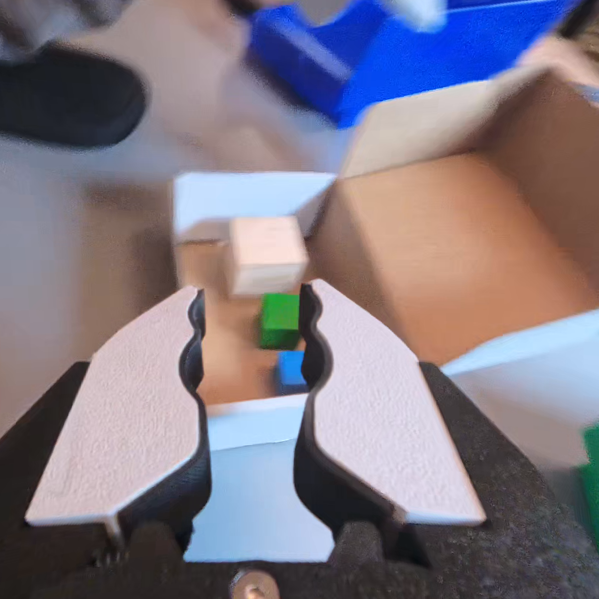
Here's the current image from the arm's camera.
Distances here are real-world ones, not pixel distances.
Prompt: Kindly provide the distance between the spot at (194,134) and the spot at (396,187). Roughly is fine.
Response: 20 cm

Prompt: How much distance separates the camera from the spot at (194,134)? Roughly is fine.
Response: 36 cm

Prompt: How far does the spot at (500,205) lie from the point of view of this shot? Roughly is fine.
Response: 25 cm

